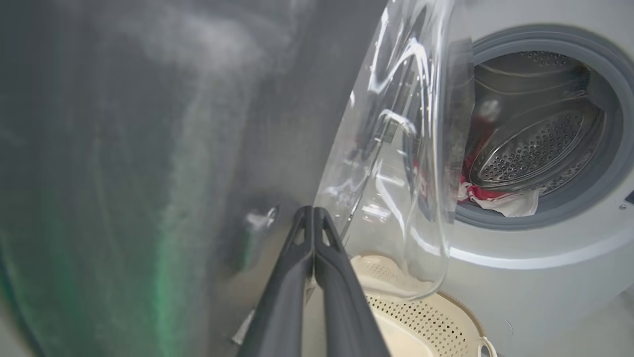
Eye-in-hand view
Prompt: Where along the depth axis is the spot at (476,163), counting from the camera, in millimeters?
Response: Close to 490 mm.

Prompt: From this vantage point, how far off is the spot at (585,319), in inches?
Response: Looks like 17.3 in.

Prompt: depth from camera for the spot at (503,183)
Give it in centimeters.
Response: The camera is 47.6 cm from the spot at (503,183).

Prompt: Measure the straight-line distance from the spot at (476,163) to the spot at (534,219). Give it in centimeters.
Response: About 14.3 cm, straight-line.

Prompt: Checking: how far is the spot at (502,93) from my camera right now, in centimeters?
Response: About 41.8 cm.

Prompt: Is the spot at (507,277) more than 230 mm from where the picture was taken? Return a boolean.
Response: true

